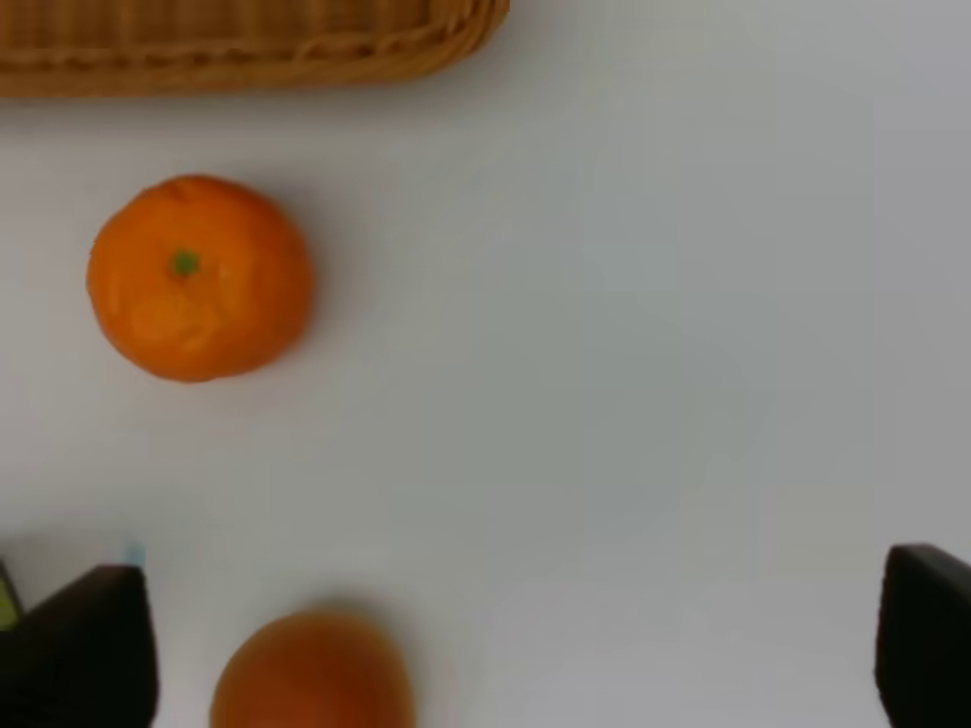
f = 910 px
(1) Looking at this photo's reflection in a mirror, which side of the picture is the tan basket at pixel 109,56 on, left or right?
Solution: right
(2) If the gripper is at the image centre, which way, right or left, must it move in the image to reach the fruit at pixel 201,272?
Solution: left
(3) If a hook dragged the fruit at pixel 201,272 horizontally until it lined up with the picture's centre, would it move left or right?
Solution: right
